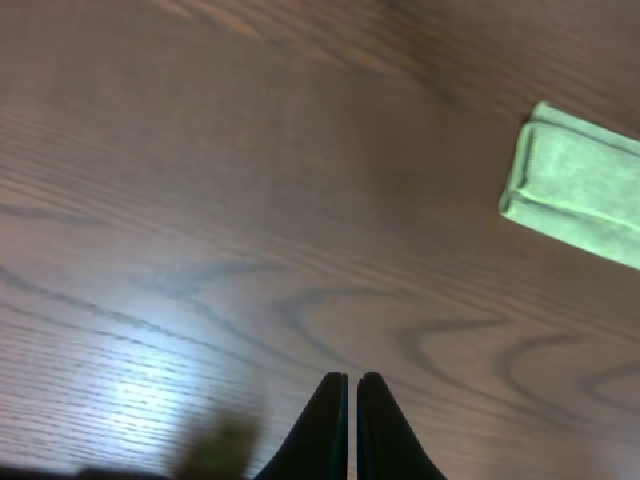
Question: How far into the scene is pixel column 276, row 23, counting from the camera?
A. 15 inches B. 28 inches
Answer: A.

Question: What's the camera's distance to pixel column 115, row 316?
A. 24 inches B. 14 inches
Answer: B.

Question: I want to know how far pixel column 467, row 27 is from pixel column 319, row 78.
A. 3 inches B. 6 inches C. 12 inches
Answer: B.

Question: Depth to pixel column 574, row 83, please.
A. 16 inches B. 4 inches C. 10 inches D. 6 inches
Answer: A.

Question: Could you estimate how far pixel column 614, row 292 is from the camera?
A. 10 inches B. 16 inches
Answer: B.

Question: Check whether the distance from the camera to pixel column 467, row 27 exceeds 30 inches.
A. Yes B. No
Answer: B.

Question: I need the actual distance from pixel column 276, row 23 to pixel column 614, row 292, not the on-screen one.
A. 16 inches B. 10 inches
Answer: A.

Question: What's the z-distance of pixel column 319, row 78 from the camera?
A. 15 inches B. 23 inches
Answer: A.

